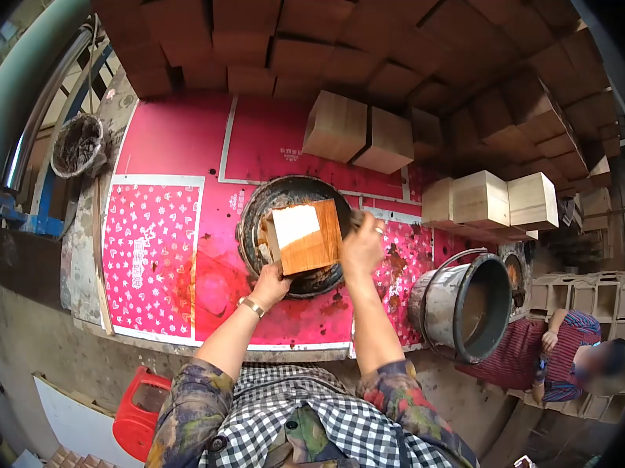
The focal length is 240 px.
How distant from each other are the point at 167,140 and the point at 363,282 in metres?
0.588

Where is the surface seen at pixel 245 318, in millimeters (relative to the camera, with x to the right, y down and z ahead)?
(-114, 147, 386)

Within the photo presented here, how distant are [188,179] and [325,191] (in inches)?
13.77

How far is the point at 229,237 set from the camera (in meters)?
0.544

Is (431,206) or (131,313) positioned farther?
(431,206)

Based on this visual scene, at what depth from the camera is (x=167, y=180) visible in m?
0.511

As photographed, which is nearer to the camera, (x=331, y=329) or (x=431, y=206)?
(x=331, y=329)

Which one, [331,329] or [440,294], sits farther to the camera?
[331,329]

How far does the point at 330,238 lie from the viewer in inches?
18.34

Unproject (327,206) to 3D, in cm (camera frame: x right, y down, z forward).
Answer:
(2.9, -5.4, 46.9)

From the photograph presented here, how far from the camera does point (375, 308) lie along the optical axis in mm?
386

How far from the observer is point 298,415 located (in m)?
0.224

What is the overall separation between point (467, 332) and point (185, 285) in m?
0.817

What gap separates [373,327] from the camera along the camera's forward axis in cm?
36.9

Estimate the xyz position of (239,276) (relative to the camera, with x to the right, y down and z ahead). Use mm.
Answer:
(-169, 98, 535)

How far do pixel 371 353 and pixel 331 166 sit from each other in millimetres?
471

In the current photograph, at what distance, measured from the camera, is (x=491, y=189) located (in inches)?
18.46

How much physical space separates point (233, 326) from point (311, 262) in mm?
185

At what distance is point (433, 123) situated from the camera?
0.609m

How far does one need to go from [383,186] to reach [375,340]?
1.483 ft

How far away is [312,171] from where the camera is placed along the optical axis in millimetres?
613
